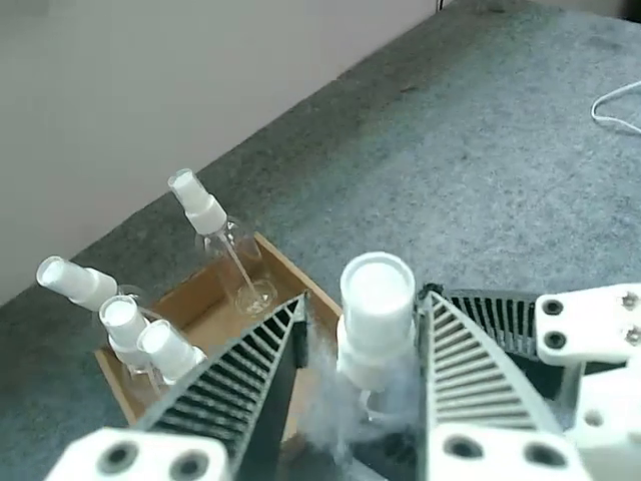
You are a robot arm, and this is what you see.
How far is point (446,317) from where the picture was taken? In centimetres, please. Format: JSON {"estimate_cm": 11.6}
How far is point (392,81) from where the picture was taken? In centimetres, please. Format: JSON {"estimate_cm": 56.0}
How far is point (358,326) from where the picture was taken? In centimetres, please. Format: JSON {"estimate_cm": 12.2}
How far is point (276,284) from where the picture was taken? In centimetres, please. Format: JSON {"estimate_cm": 38.9}
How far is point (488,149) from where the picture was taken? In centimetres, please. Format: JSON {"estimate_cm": 45.2}
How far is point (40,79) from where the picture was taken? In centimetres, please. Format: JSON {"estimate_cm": 37.4}
